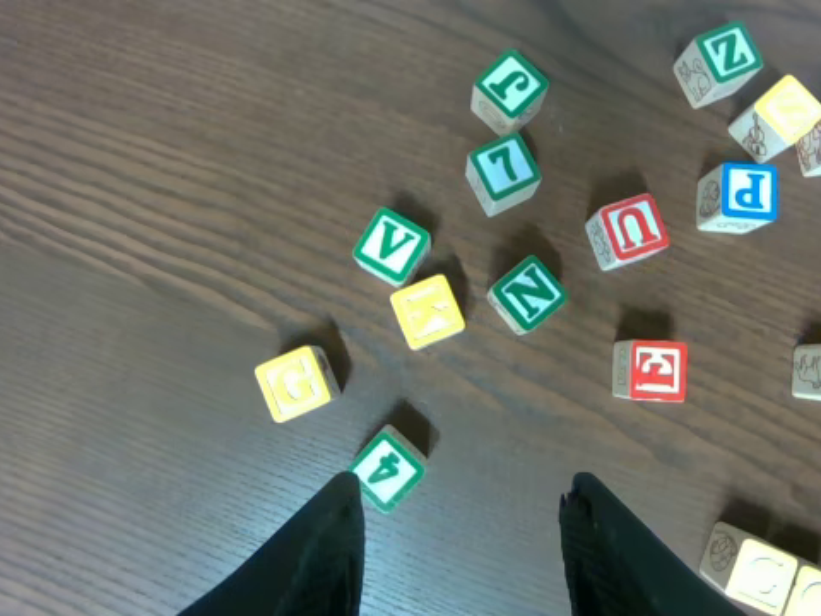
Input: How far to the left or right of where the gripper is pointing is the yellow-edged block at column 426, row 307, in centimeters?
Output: For the yellow-edged block at column 426, row 307: 1.6 centimeters left.
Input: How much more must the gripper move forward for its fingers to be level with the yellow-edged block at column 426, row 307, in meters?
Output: I'd say 0.182 meters.
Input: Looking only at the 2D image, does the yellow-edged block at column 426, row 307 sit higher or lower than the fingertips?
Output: In the 2D image, the yellow-edged block at column 426, row 307 appears higher than the fingertips.
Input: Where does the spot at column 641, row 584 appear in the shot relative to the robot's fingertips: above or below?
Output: In the shot, the spot at column 641, row 584 is below the robot's fingertips.
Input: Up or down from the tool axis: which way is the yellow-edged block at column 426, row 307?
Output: The gripper should go down.
